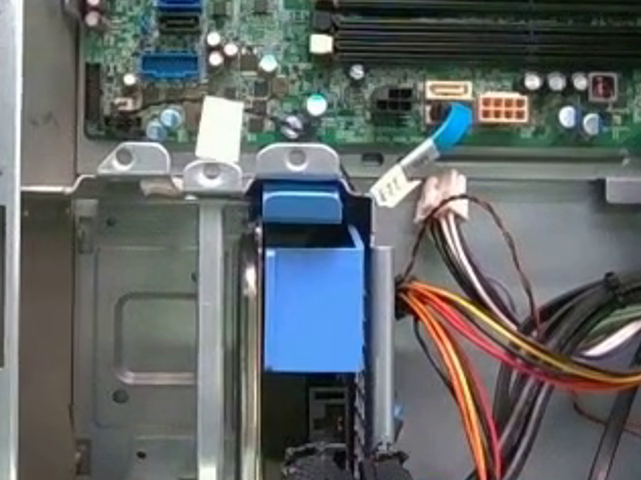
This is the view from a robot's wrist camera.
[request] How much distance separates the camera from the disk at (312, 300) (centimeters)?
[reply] 17
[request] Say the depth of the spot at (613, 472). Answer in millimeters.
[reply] 341
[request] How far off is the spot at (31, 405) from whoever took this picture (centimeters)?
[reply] 25
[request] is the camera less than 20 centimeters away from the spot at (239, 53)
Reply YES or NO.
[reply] NO.
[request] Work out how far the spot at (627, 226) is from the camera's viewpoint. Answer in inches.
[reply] 13
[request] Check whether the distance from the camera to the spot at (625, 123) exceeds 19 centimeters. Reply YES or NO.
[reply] YES.
